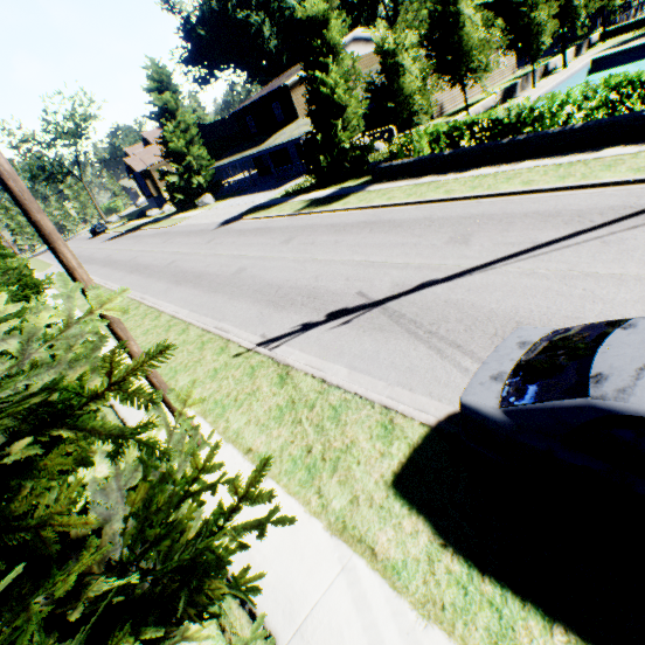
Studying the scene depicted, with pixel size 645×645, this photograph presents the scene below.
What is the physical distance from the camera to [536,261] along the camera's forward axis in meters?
8.08

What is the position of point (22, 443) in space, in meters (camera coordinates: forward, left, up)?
(2.25, 1.85, -0.75)

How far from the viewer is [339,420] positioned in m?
6.01

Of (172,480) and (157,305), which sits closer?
(172,480)

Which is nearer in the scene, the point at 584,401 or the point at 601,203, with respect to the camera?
the point at 584,401

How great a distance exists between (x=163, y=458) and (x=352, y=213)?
611 inches

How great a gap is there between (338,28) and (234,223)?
12.2m

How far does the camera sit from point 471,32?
1888cm

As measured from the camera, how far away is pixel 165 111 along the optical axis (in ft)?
124

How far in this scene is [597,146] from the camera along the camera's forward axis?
12278 mm

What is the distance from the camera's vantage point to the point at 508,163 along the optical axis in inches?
556

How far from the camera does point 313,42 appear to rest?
21251 mm

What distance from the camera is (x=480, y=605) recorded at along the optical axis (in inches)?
137

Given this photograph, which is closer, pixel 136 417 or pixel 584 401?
pixel 584 401

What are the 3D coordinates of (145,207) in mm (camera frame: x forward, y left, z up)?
(76484, 37099, 24126)

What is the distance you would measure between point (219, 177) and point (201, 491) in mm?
62531

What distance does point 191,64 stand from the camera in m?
58.6

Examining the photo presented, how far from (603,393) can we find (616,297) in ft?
14.0

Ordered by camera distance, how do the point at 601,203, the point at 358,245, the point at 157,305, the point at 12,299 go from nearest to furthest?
1. the point at 12,299
2. the point at 601,203
3. the point at 358,245
4. the point at 157,305

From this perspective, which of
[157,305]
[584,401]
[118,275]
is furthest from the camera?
[118,275]

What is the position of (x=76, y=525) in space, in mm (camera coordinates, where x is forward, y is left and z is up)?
(1857, 1246, -1024)

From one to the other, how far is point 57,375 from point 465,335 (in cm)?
621

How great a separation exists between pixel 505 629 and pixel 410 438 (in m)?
2.23
